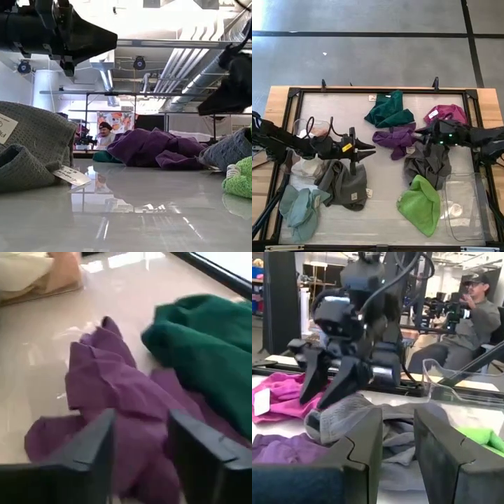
Q1. If the gripper were to line up with the crumpled purple cloth towel at x=111, y=403, would it shift left or right?
A1. left

Q2. What's the forward offset of the crumpled purple cloth towel at x=111, y=403 from the fingertips along the tool axis in millimetres? Roughly is fine. Leave out the unit.
A2. 61

